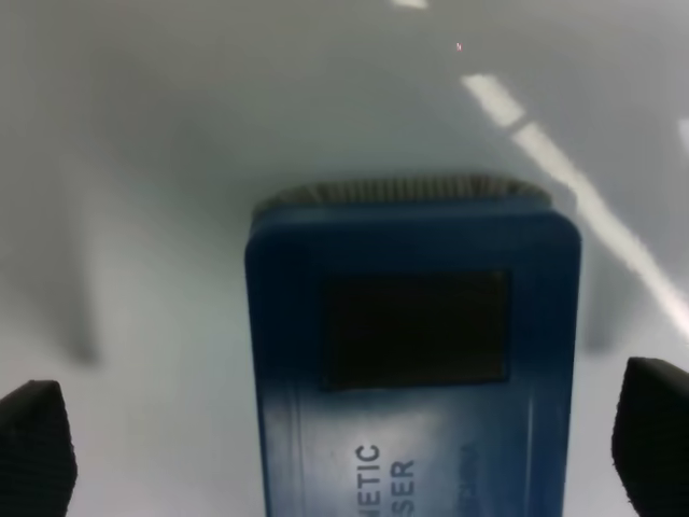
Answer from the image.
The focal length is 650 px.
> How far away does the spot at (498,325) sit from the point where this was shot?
about 4.3 inches
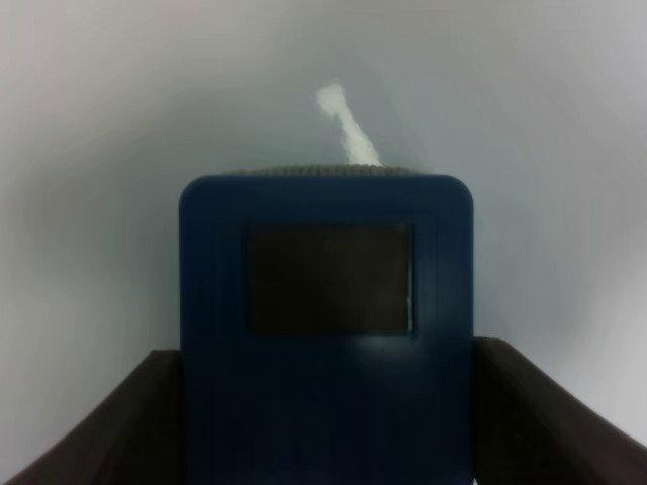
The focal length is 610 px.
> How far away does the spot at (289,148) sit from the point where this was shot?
about 5.5 inches
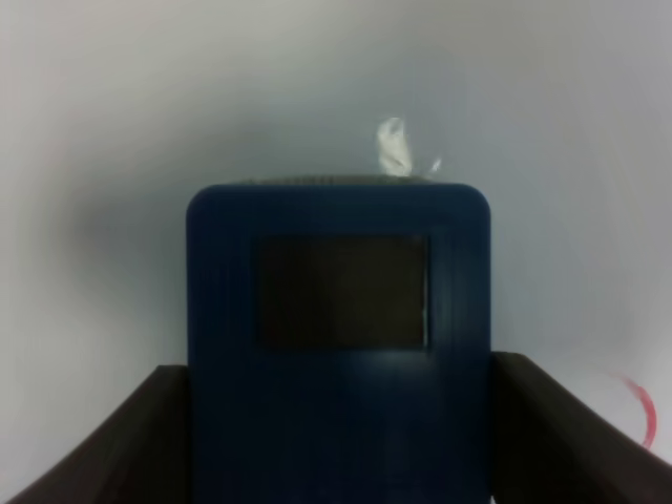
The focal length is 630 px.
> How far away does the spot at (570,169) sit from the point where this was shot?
about 5.9 inches
